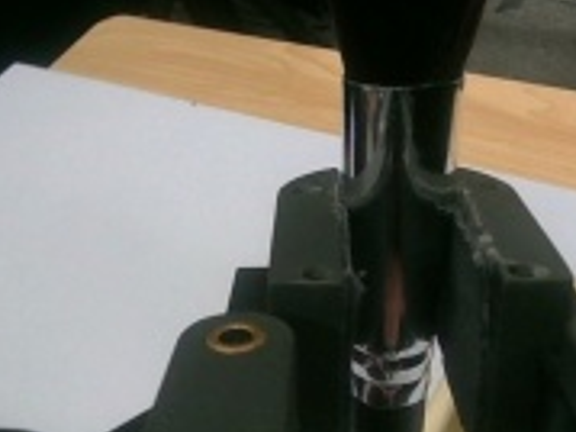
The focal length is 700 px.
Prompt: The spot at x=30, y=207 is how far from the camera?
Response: 48.3 cm or so.

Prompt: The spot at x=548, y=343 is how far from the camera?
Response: 7.8 cm or so.

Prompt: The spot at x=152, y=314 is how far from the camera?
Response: 39.4 cm or so.

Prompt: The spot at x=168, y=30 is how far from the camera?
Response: 62.3 cm or so.

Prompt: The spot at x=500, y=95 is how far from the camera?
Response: 46.4 cm or so.

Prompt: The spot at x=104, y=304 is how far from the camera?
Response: 40.9 cm or so.

